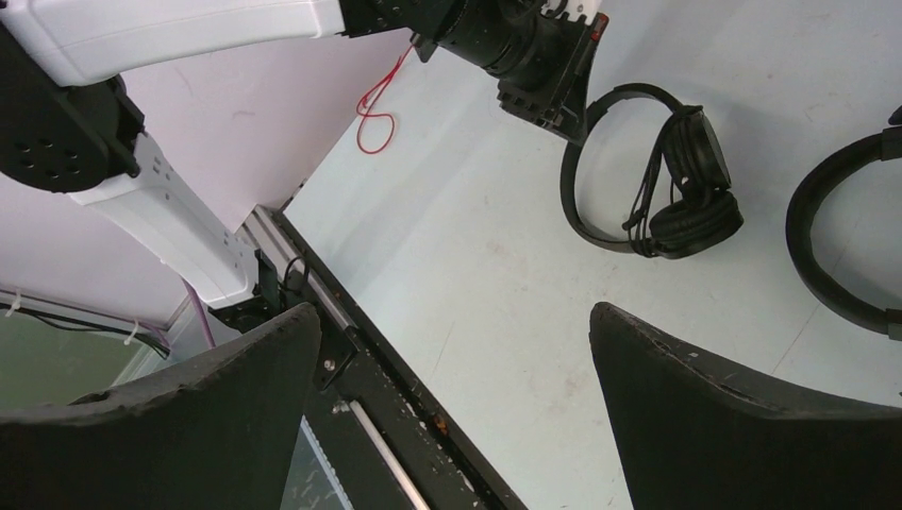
Q: Distance between end-effector fingertips and the black headphones located at [700, 220] in inches? Round it. Leave out the unit.
A: 12
